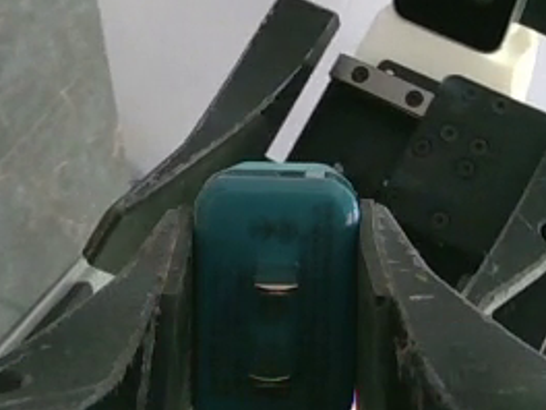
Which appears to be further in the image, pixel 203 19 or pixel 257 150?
pixel 203 19

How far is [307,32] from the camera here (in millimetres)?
252

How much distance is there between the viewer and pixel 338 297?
12.5cm

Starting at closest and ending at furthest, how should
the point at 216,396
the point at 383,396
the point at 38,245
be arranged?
the point at 383,396, the point at 216,396, the point at 38,245

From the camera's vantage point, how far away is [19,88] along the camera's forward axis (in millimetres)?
557

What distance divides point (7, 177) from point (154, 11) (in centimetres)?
28.0

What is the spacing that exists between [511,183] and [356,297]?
130 millimetres

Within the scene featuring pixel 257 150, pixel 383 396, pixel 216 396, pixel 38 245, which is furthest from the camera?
pixel 38 245

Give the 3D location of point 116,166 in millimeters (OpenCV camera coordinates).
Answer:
(-141, -36, 736)

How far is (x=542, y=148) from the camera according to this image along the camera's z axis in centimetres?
24.0

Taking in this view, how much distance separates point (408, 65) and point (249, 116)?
7.6 centimetres

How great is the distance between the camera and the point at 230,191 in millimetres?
128

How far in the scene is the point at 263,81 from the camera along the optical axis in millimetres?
238

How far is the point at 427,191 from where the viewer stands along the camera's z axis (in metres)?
0.244

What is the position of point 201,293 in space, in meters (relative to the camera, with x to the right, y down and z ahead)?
(-0.011, 0.013, 0.127)

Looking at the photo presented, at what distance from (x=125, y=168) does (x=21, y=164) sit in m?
0.203

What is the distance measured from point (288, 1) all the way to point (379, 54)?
39mm

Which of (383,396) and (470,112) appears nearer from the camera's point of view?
(383,396)

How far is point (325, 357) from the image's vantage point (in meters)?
0.125

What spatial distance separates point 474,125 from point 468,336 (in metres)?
0.166

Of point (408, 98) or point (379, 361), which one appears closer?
point (379, 361)

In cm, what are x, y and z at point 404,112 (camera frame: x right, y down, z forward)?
(4.3, -3.0, 26.2)

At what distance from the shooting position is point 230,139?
215 mm
